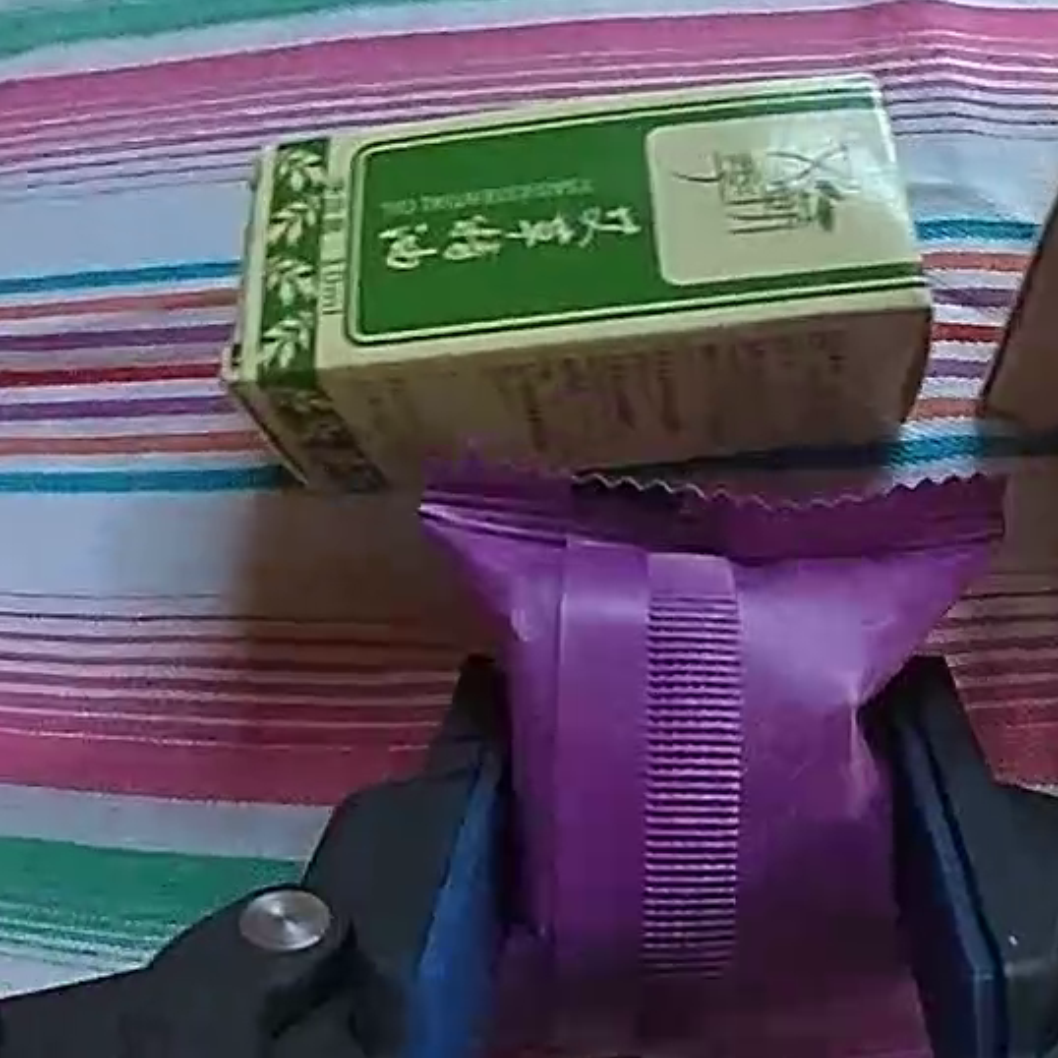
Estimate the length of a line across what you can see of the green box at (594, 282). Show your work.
Real size ≈ 6.9 cm
Edges: (239, 316), (916, 253)
Apparent size = sqrt((916 - 239)^2 + (316 - 253)^2) = 680 px
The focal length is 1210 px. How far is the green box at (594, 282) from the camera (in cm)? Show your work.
Depth = focal length * real size / apparent size = 1210 * 6.9 / 680 = 12.3 cm
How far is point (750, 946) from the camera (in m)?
0.09
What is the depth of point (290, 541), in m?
0.14
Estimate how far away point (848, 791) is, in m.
0.10
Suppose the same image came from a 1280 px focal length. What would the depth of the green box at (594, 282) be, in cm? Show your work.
Depth = focal length * real size / apparent size = 1280 * 6.9 / 680 = 13.0 cm
